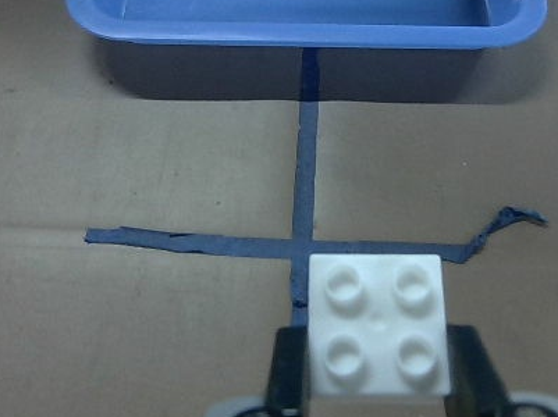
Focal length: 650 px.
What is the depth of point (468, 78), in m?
0.37
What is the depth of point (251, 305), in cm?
28.9
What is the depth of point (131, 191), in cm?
31.8
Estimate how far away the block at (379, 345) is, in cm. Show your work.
True size ~ 3.1 cm
Edges: (379, 256), (379, 396)
Size in the image = 396 - 256 = 140 px
Distance = focal length * true size / size in the image = 650 * 3.1 / 140 = 14.4 cm
